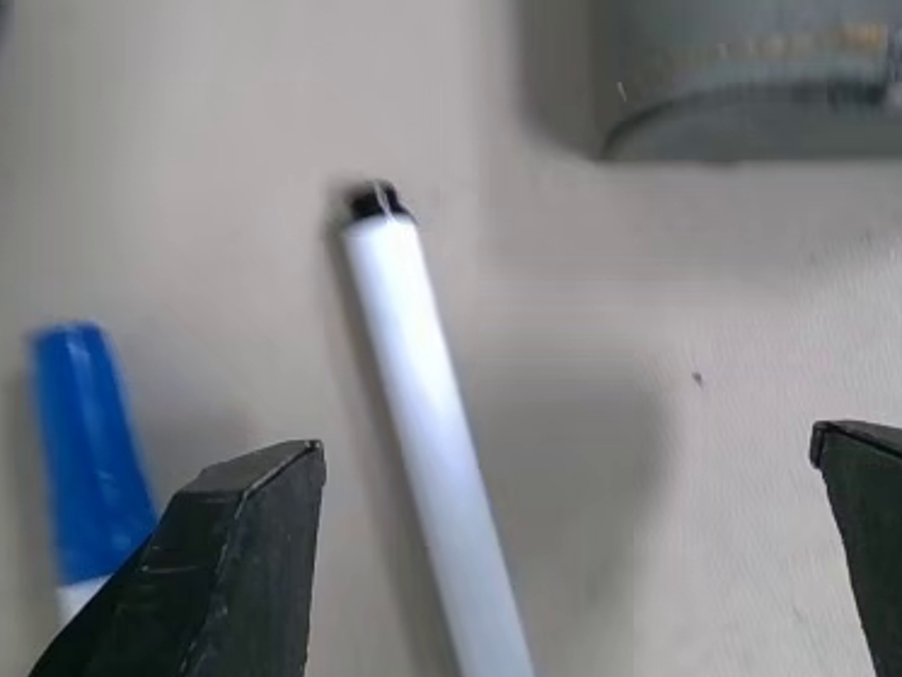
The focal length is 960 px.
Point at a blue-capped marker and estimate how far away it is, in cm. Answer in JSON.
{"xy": [88, 453], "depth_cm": 11.8}
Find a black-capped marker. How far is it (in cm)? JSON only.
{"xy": [436, 458], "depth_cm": 12.4}
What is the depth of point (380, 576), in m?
0.127
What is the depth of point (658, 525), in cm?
13.0
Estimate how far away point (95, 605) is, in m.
0.069
